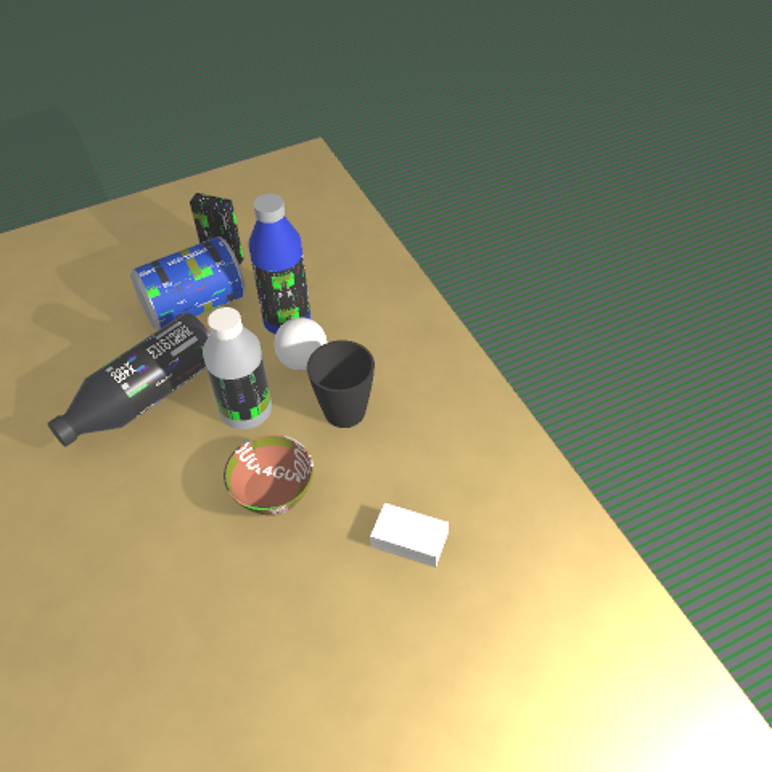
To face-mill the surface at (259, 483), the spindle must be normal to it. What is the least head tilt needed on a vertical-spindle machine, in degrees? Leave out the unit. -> 1
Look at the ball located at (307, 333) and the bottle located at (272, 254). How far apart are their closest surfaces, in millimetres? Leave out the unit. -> 14
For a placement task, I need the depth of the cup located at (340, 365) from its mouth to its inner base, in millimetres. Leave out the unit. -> 69
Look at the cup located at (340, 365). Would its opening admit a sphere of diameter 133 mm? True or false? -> False
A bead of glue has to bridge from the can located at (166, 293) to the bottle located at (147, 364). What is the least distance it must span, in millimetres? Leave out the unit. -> 12
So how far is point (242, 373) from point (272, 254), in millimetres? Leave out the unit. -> 136
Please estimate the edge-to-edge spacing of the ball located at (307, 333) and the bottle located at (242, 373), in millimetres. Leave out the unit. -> 30
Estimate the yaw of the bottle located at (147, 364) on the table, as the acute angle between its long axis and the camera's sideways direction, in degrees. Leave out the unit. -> 46
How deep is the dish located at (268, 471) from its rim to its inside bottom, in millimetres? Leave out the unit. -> 32
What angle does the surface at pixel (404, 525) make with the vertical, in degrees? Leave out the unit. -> 90
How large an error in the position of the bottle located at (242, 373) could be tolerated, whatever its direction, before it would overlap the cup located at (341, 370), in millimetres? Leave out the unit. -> 44
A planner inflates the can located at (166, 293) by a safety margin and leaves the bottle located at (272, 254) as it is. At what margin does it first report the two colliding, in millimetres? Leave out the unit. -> 22
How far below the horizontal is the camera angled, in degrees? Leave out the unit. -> 51
